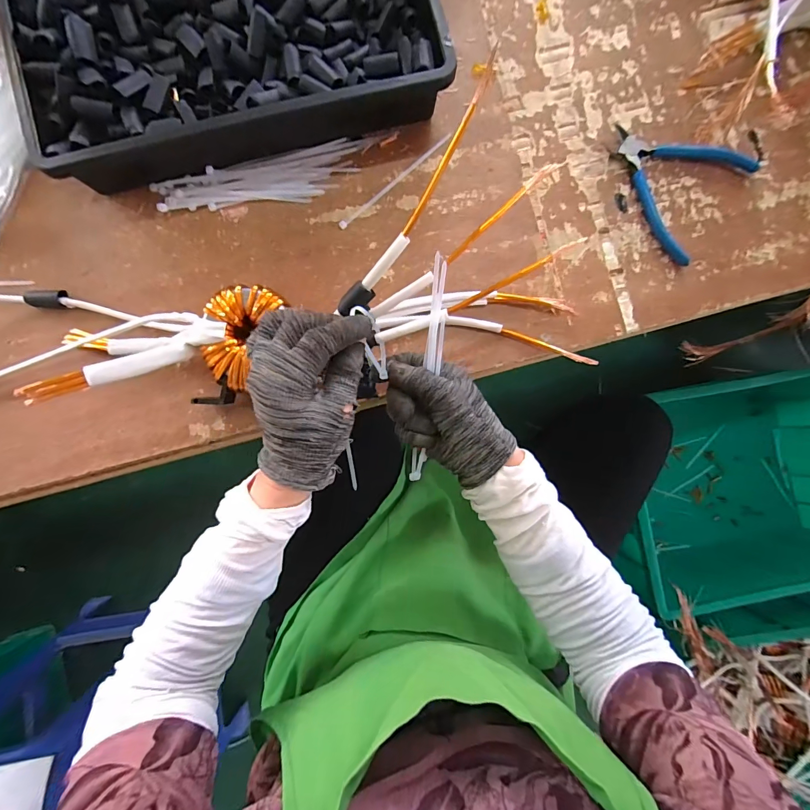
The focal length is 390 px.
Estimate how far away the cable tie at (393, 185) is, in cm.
39.7
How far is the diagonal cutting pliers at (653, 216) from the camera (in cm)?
39.2
